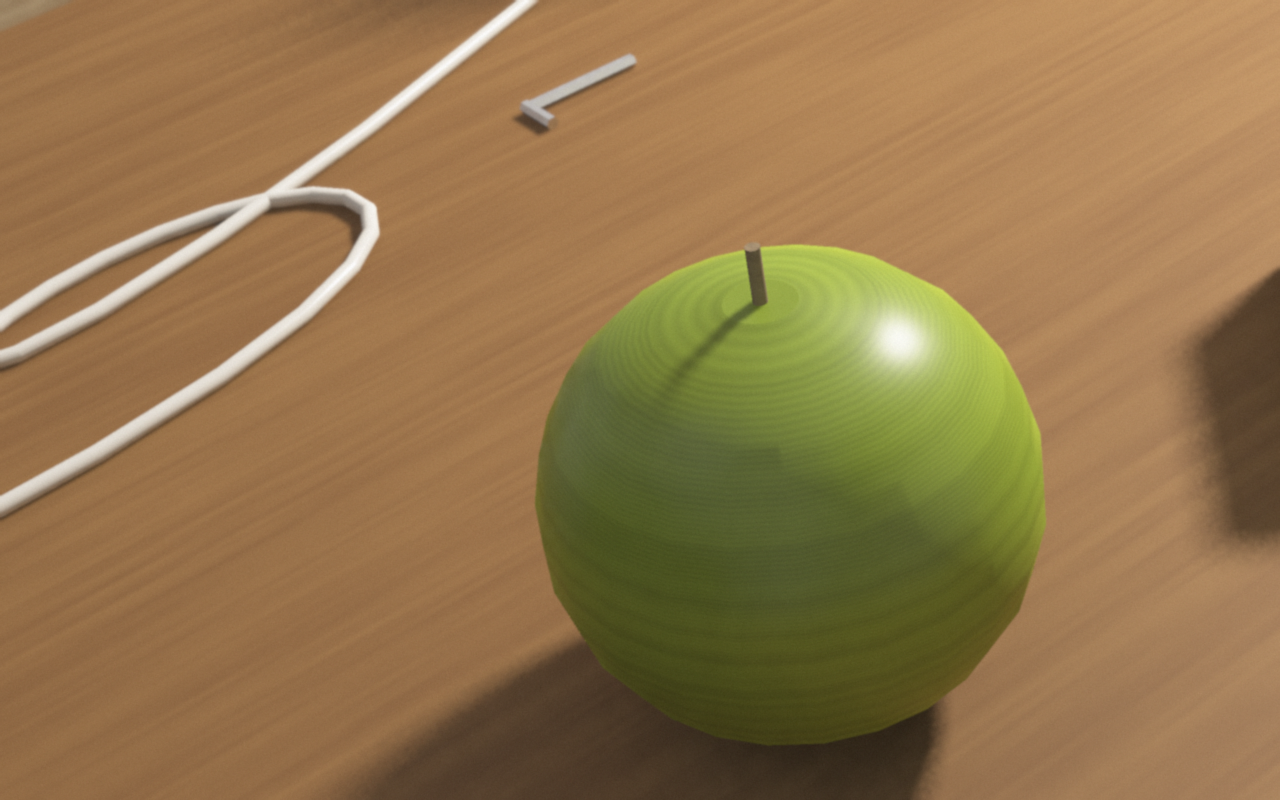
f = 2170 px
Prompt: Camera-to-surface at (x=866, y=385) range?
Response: Around 325 millimeters.

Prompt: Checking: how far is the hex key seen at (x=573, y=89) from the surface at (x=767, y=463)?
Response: Around 263 millimeters.

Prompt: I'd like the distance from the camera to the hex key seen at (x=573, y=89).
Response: Around 565 millimeters.

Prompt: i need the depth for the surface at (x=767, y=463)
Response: Around 320 millimeters.

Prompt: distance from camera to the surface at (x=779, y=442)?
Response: Around 321 millimeters.

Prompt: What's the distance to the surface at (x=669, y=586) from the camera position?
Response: Around 326 millimeters.

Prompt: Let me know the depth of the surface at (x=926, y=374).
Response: Around 329 millimeters.

